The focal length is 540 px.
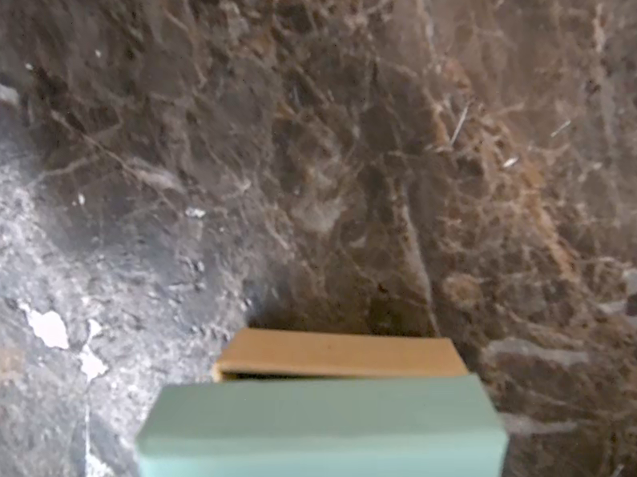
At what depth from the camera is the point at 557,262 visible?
0.119 metres

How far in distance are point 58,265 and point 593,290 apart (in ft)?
0.400

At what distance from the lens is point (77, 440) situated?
0.130 m

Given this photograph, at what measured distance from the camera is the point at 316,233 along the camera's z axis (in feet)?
0.397

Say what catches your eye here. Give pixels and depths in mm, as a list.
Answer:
- mint lid [324,449]: 70 mm

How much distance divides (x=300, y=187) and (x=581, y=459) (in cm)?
8.9

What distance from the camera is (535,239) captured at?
0.119 metres

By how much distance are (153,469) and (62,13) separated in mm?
93

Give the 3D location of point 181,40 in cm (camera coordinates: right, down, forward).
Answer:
(-2.9, -3.9, 11.8)

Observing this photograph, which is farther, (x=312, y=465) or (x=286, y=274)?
(x=286, y=274)

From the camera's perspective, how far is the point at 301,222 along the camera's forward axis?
0.397ft

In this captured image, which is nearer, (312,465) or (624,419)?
(312,465)

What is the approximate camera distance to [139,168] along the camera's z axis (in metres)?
0.121

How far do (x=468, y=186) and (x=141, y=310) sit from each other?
0.079 metres

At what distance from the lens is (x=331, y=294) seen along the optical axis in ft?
0.402

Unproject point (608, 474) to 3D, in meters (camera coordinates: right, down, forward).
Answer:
(0.069, 0.052, 0.125)

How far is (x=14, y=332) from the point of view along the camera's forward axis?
0.417 ft
